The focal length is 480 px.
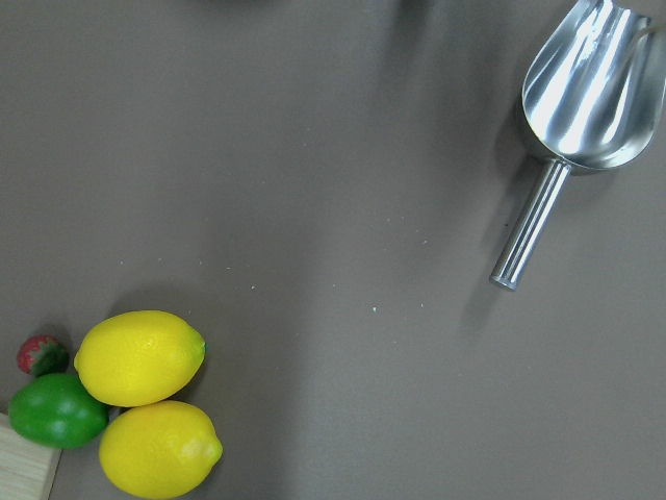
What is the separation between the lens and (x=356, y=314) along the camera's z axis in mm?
378

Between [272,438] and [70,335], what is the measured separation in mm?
182

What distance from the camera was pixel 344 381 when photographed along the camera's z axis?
37.9cm

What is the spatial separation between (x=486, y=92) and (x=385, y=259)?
151 mm

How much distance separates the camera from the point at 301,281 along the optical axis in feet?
1.243

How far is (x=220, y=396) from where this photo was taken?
382 mm

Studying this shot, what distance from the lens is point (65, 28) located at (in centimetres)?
38.4

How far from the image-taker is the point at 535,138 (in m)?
0.325

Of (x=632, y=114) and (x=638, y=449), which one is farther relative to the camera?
(x=638, y=449)

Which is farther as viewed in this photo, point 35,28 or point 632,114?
point 35,28

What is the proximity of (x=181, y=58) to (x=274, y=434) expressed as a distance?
306 mm

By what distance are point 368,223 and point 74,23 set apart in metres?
0.285

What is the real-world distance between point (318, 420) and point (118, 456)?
0.145 m

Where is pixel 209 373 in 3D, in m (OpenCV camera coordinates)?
(-0.099, 0.099, 0.382)

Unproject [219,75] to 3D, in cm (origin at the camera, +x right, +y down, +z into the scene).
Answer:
(-9.1, -13.6, 37.9)

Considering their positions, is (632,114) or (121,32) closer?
(632,114)

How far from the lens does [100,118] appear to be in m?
0.383

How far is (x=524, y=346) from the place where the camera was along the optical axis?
0.372 m

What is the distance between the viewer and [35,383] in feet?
1.150

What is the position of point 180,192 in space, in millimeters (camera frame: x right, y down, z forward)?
(-122, -45, 382)

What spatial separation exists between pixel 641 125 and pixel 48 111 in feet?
1.470
